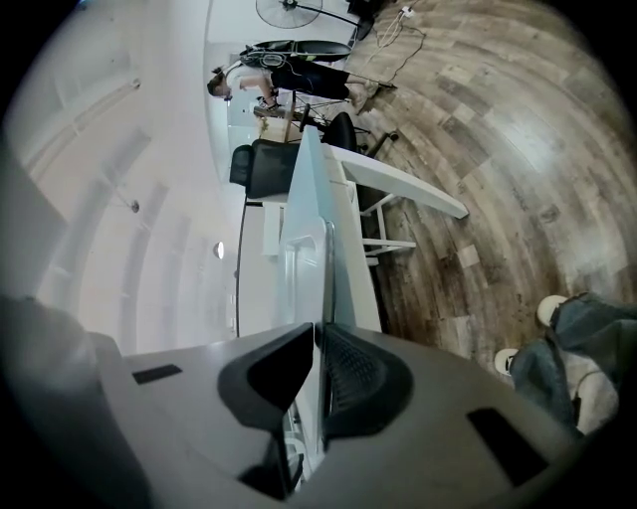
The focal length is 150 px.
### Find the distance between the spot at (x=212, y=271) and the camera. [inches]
179.0 inches.

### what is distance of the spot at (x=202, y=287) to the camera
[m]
3.952 meters.

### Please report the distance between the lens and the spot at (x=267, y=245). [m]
0.904 meters.

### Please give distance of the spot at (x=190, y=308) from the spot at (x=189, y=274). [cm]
95.5 centimeters.

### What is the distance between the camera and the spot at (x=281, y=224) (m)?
0.945 meters.

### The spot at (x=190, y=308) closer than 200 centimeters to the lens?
Nope.

